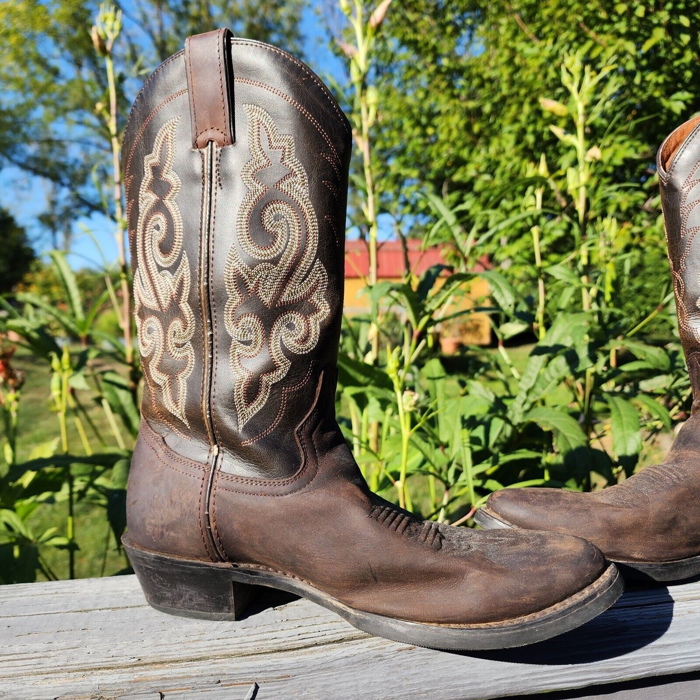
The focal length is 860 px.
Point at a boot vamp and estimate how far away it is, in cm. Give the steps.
Position in the image: (401, 554)
Edge pixels: (216, 521), (594, 580)
Span in the image = sqrt((594 - 216)^2 + (580 - 521)^2) = 383 px
True span ≈ 22.6 cm
Depth = focal length * true span / span in the image = 860 * 22.6 / 383 = 50.7 cm
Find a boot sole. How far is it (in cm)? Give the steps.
Position in the image: (241, 586)
Edge pixels: (139, 580), (612, 604)
Span in the image = sqrt((612 - 139)^2 + (604 - 580)^2) = 474 px
True span ≈ 29.0 cm
Depth = focal length * true span / span in the image = 860 * 29.0 / 474 = 52.6 cm
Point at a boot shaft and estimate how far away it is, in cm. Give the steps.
Position in the image: (234, 251)
Edge pixels: (224, 30), (241, 474)
Span in the image = sqrt((241 - 224)^2 + (474 - 30)^2) = 444 px
True span ≈ 27.0 cm
Depth = focal length * true span / span in the image = 860 * 27.0 / 444 = 52.3 cm
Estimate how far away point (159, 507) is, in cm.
53.1
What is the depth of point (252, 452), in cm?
52.1
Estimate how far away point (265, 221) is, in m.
0.512
